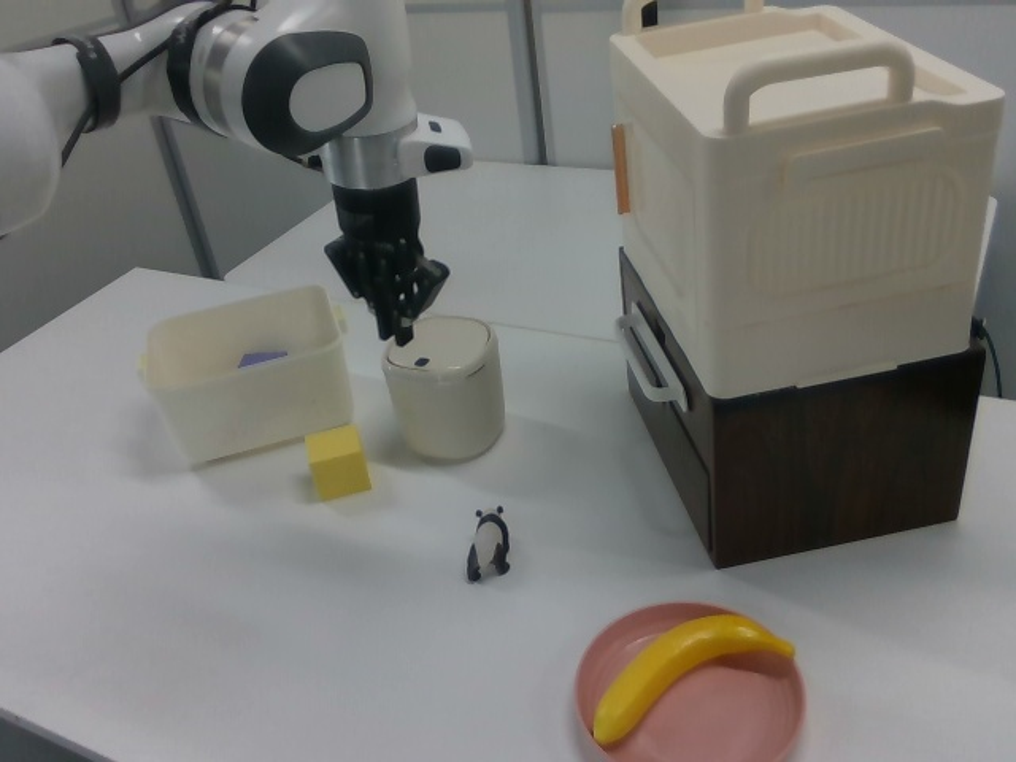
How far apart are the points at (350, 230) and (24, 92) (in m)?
0.324
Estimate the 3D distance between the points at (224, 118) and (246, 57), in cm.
5.2
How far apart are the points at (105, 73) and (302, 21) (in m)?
0.148
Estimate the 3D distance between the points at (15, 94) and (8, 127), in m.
0.023
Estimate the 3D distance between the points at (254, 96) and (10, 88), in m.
0.171
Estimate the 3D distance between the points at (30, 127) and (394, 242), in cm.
35.3
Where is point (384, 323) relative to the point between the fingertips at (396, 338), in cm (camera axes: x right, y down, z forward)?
-1.0, -1.5, -1.1
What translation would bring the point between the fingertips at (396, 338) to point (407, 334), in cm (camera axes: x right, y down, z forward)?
1.4, -0.4, -2.4
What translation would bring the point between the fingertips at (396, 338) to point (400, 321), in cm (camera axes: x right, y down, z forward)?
0.8, -1.5, -2.9
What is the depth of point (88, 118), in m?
0.699
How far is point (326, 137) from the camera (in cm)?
73.0
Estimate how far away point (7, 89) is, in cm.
55.1
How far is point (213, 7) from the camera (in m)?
0.738
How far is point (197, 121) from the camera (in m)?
0.749
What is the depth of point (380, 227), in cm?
83.9
